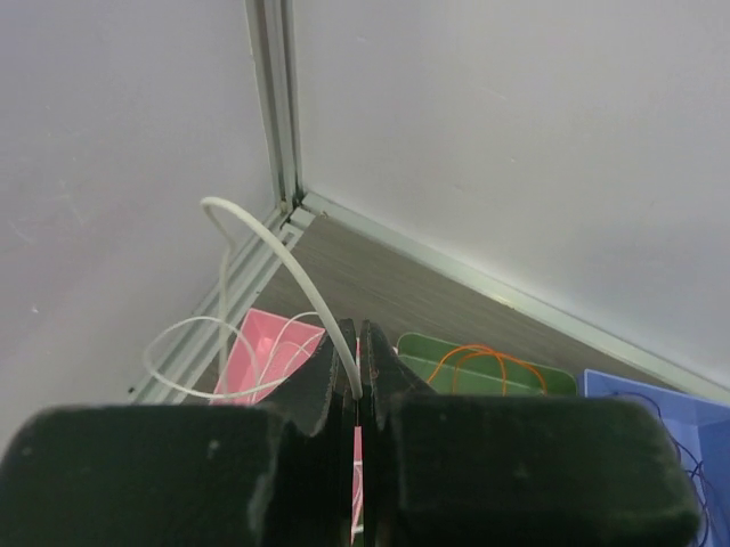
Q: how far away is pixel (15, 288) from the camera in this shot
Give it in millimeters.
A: around 299 mm
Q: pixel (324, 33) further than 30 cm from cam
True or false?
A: true
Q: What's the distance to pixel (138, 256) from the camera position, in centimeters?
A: around 40.3 cm
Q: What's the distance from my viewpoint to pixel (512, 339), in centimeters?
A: around 52.0 cm
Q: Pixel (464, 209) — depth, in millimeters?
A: around 504 mm
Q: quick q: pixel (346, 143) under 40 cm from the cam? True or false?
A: false
